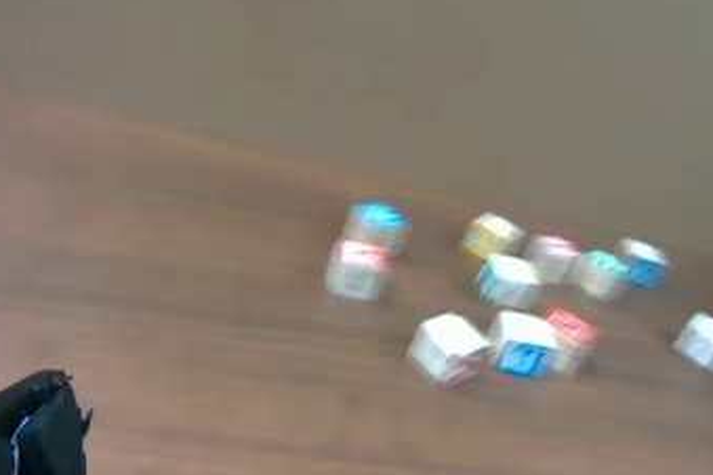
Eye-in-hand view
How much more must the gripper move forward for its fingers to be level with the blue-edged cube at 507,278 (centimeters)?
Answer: around 36.6 cm
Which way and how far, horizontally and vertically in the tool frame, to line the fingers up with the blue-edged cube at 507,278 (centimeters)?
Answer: 7.3 cm right, 23.9 cm down
